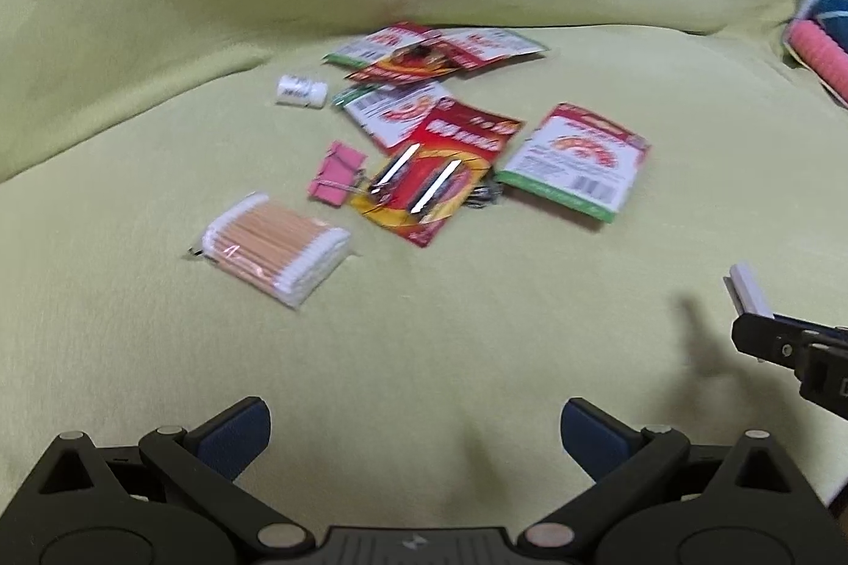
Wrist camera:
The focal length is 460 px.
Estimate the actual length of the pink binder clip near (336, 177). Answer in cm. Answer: 4.0 centimetres
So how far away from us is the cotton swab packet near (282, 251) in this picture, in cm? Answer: 24.5 centimetres
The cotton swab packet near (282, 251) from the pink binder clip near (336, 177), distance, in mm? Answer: 78 millimetres
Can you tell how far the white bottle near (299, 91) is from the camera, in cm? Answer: 37.8 centimetres
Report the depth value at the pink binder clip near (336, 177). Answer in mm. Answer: 297 millimetres
